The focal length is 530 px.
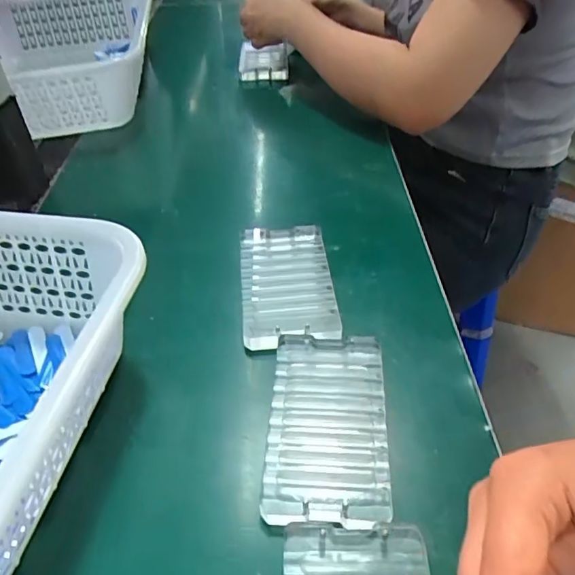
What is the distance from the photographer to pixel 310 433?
299mm

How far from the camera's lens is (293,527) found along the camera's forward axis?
10.43 inches

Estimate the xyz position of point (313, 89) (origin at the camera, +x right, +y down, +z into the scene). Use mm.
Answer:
(36, -269, 714)

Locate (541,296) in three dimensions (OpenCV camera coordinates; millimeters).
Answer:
(708, 26, 1466)

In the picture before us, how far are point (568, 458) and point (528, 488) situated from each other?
21 millimetres

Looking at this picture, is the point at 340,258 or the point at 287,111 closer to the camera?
the point at 340,258

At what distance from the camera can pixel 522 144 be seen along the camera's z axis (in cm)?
71.1

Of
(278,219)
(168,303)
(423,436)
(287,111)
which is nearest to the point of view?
(423,436)

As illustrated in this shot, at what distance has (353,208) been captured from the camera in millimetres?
496

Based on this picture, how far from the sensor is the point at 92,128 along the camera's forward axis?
2.013 ft

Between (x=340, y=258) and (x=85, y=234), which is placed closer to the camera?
(x=85, y=234)

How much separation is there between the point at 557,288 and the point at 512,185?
88.5cm

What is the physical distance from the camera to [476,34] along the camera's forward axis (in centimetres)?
54.0

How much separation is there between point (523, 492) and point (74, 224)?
28.6 centimetres

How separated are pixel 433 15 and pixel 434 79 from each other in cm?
6.2

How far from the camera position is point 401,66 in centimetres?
55.8

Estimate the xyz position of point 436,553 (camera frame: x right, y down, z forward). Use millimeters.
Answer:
(73, 131, 258)

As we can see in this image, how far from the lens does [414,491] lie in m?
0.279

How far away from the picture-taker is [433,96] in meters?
0.577

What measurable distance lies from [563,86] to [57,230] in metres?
0.646

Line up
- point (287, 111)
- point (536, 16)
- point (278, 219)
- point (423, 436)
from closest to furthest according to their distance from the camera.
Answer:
point (423, 436)
point (278, 219)
point (536, 16)
point (287, 111)

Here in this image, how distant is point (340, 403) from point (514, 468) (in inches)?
5.64

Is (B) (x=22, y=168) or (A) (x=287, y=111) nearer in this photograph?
(B) (x=22, y=168)
